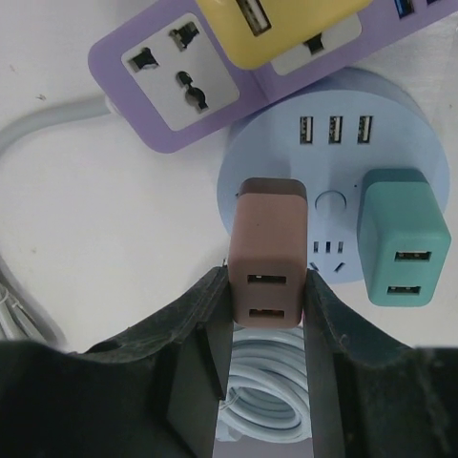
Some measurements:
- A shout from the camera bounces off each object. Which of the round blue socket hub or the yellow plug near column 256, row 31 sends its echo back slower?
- The round blue socket hub.
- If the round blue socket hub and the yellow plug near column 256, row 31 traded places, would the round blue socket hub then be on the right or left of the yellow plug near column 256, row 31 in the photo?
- Left.
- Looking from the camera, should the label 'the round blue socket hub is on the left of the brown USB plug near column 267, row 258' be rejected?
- Yes.
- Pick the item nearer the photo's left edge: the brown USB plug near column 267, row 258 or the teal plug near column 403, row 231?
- The brown USB plug.
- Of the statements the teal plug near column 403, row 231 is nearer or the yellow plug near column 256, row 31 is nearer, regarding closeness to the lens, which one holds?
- The yellow plug is nearer.
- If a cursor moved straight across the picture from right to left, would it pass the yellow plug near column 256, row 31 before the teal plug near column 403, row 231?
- No.
